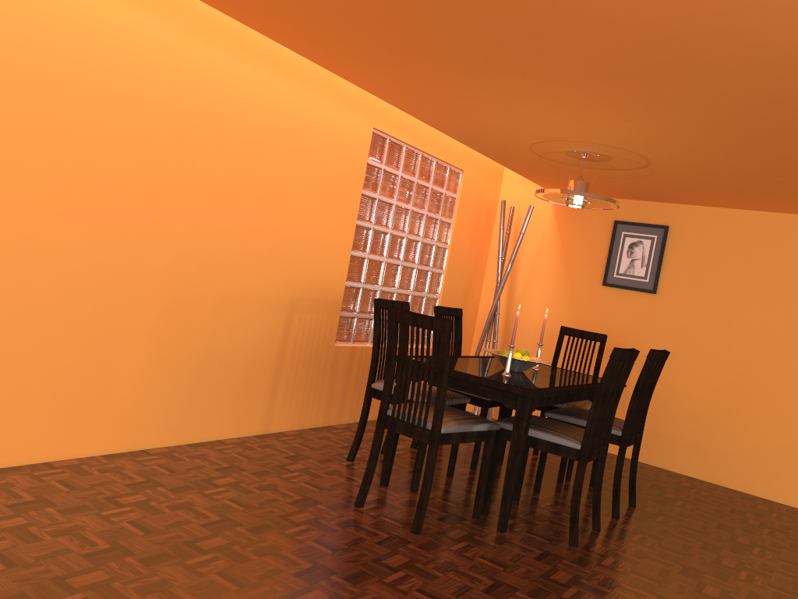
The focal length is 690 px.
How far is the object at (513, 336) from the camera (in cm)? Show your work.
Edge pixels: (518, 305), (507, 376)
Real size ≈ 32.1 cm
Size in the image = √((518 - 507)² + (376 - 305)²) = 72 px
Depth = focal length · real size / size in the image = 690 · 32.1 / 72 = 307.6 cm
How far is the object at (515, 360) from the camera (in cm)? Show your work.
Edge pixels: (485, 350), (550, 363)
Real size ≈ 31.7 cm
Size in the image = √((550 - 485)² + (363 - 350)²) = 66 px
Depth = focal length · real size / size in the image = 690 · 31.7 / 66 = 331.4 cm
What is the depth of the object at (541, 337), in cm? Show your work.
Edge pixels: (546, 308), (542, 363)
Real size ≈ 28.4 cm
Size in the image = √((546 - 542)² + (363 - 308)²) = 55 px
Depth = focal length · real size / size in the image = 690 · 28.4 / 55 = 356.3 cm
